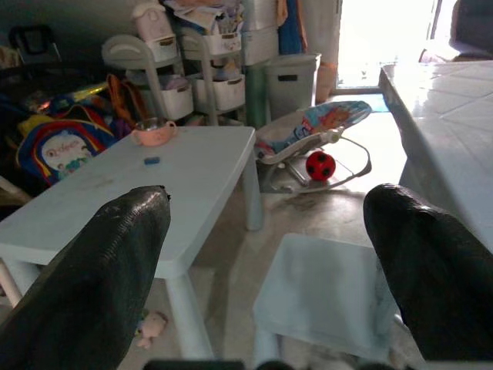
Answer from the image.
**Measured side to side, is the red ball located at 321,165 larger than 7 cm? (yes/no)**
Yes

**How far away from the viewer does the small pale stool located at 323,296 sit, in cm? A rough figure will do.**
About 67 cm

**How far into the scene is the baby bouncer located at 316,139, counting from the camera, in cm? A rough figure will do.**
About 138 cm

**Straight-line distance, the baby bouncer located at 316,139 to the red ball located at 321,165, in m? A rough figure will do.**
About 0.13 m

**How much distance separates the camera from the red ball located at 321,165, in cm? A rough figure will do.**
About 143 cm

